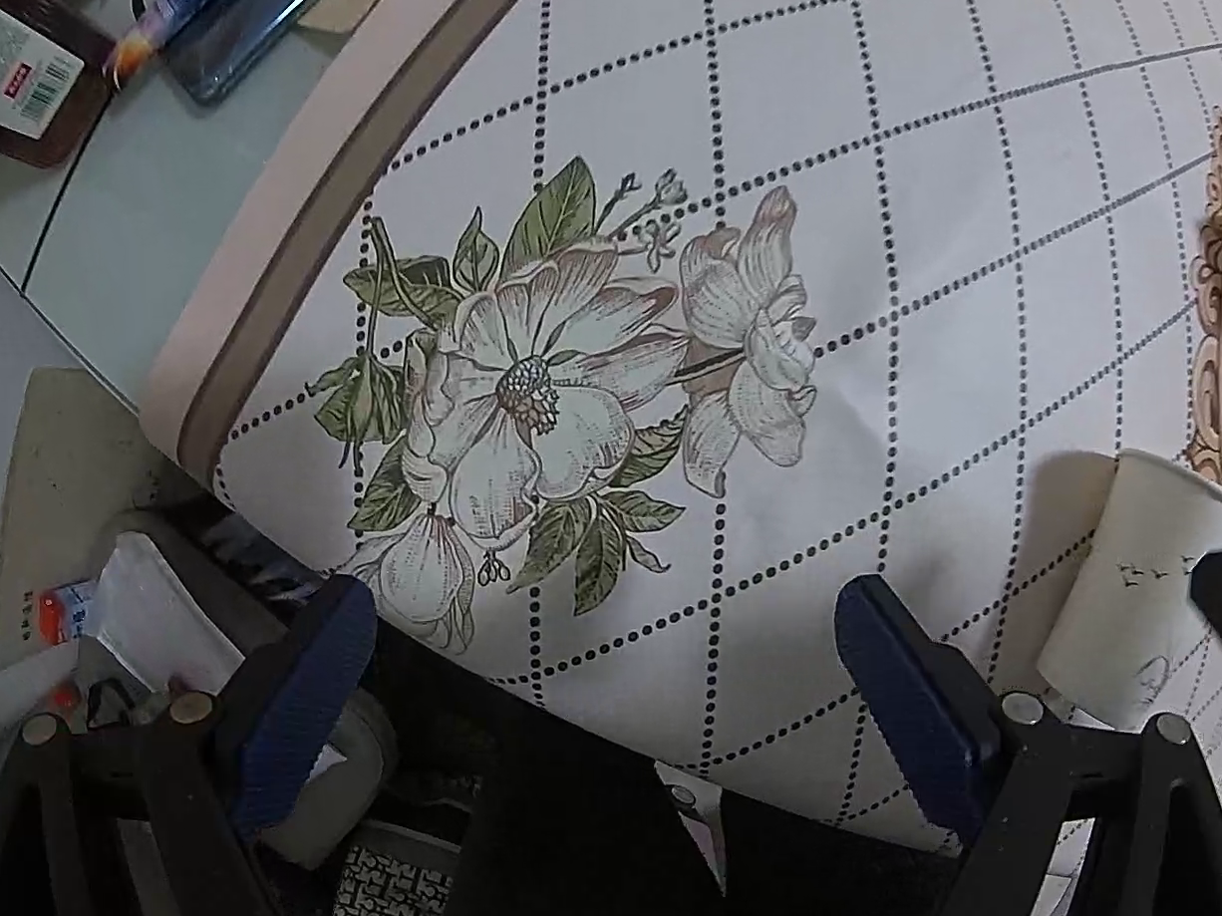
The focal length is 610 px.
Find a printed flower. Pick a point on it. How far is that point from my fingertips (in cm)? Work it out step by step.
Where the fingertips would meet: at (600, 565), depth ≈ 13.1 cm
Printed flower: at (539, 388), depth ≈ 18.3 cm
Forward = object depth - fingertip depth = 18.3 - 13.1 = 5.2 cm
Right of the fingertips ≈ -1.8 cm
Down from the fingertips ≈ -4.0 cm
Straight-line distance = sqrt(forward^2 + right^2 + down^2) = sqrt(5.2^2 + (-1.8)^2 + (-4.0)^2) = 6.8 cm
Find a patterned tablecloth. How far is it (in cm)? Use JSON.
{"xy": [898, 149], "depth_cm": 17.9}
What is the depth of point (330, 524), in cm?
18.4
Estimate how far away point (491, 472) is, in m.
0.184
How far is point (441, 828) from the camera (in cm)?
52.0
